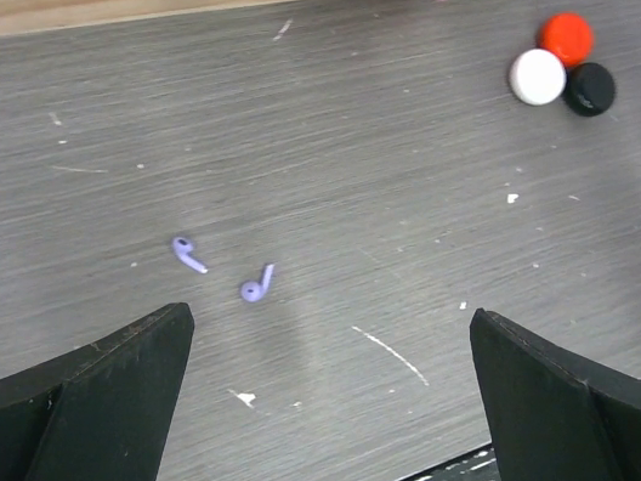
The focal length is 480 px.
[request] Can I get the width of the white puck located at (537,75) (inches)? Round it.
[reply] 2 inches.
[request] how far away is the black puck located at (591,89) from the camera in this shot
(A) 12 inches (B) 9 inches (C) 17 inches
[reply] C
[request] Compute the depth of the white puck located at (537,75) in camera coordinates.
(A) 16 inches (B) 8 inches (C) 4 inches (D) 33 inches
[reply] A
